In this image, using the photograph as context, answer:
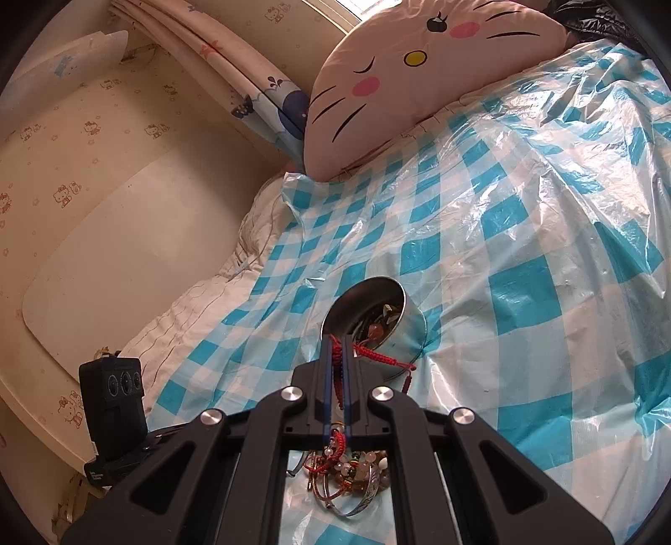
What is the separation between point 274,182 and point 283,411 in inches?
39.04

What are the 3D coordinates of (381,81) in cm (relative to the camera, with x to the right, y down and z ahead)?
(13.9, -62.4, 61.9)

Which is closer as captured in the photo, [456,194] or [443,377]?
[443,377]

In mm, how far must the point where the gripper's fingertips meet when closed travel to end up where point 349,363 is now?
33

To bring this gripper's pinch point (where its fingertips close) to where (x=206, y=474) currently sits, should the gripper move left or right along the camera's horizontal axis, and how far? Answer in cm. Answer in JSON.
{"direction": "left", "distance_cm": 3.5}

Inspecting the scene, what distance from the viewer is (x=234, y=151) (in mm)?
1118

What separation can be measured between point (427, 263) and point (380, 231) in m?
0.163

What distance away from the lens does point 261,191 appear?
954 millimetres

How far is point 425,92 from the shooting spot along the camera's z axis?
23.09 inches

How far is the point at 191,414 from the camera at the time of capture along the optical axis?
336mm

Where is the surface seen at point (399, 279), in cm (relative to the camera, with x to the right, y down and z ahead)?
(7.4, -0.2, 30.5)

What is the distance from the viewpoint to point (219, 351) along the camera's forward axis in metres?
0.432

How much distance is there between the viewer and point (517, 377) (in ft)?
0.449

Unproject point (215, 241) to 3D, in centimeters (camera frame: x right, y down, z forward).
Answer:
(-47.9, -15.6, 93.1)

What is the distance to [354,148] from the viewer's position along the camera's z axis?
79.9 centimetres

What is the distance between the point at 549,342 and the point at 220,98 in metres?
1.221

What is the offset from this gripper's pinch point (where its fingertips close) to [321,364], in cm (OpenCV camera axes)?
(-0.7, -0.5, -3.4)

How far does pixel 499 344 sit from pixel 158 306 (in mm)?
909

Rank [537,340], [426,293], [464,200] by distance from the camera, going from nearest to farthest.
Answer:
1. [537,340]
2. [426,293]
3. [464,200]

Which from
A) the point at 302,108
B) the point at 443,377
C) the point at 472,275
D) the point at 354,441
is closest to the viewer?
the point at 354,441

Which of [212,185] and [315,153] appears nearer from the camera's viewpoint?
[315,153]

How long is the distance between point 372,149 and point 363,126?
9.1cm

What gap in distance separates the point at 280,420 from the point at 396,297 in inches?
8.12

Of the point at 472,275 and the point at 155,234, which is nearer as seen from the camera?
the point at 472,275

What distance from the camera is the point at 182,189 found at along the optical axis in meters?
0.875

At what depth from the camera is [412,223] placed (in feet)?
1.212

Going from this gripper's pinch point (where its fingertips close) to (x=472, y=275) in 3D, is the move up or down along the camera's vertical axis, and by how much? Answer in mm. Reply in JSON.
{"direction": "up", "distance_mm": 42}
